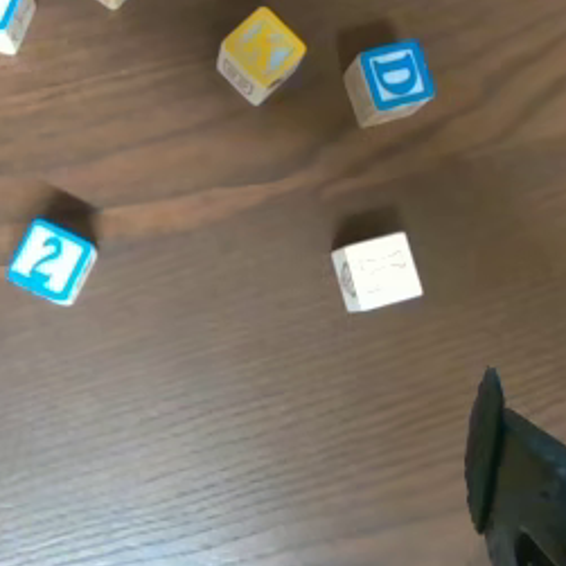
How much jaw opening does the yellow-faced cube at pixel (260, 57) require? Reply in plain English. Edge to edge, the yellow-faced cube at pixel (260, 57) spans 4 centimeters.
